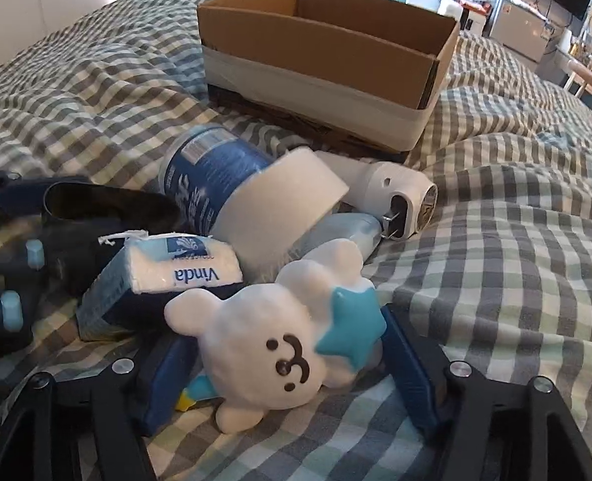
The camera sees the spot at <258, 218> at a depth of 11.8 cm.
The camera depth at the spot at <240, 149> is 15.0 cm.
The spot at <295, 312> is at a depth of 8.7 cm.
The Euclidean distance from the spot at <471, 140> to the spot at <237, 329> measures 28.5 cm.
The real-world distance between the spot at <258, 218> and the spot at <240, 149> is approximately 5.1 cm.
Seen from the camera, the spot at <471, 140> lies at a depth of 25.9 cm.
The distance between the camera and the spot at <188, 430> comes out to 8.7 cm.
The estimated depth of the spot at <466, 330> from the camera is 9.3 cm.
